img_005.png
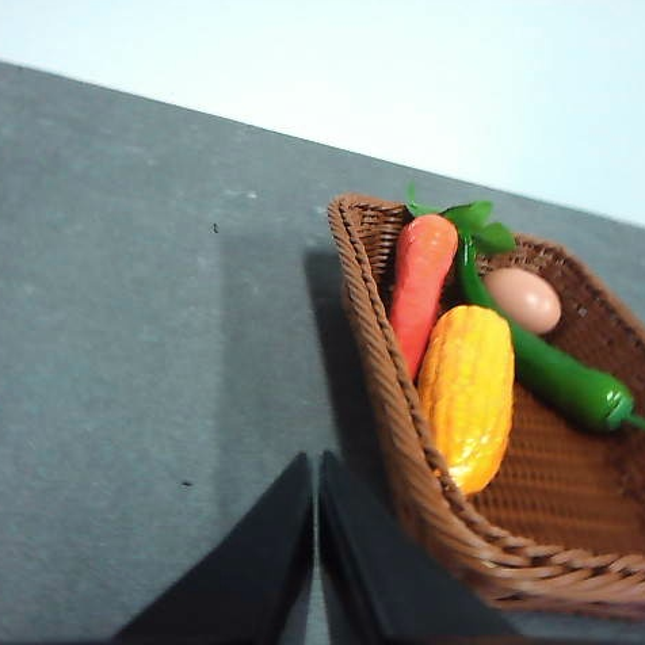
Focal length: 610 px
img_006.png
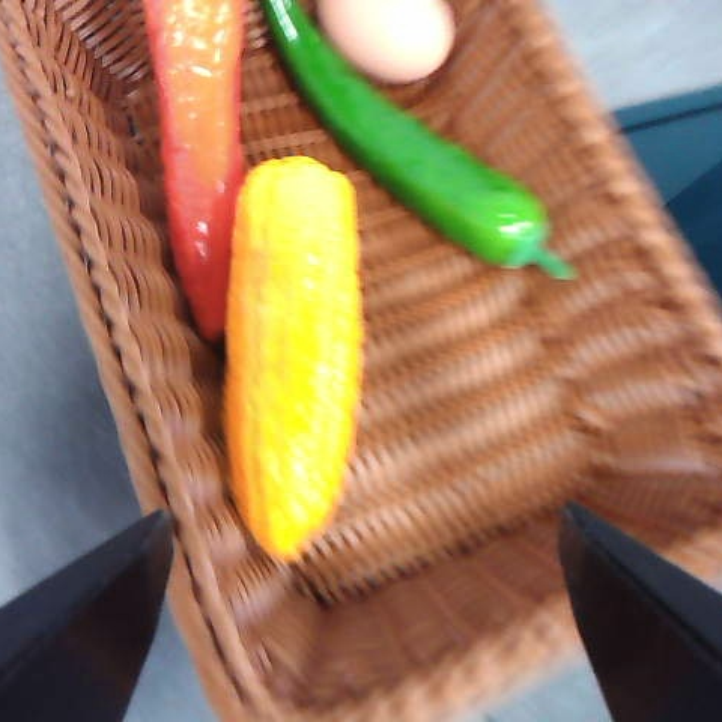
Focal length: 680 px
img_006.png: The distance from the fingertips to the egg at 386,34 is 22.6 cm.
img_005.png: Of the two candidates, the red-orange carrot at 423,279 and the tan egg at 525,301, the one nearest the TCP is the red-orange carrot.
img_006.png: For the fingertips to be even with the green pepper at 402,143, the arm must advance 18.3 cm.
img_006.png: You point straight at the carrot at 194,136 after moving 6.4 cm to the left and 6.1 cm up.
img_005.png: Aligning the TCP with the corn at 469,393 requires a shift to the right.
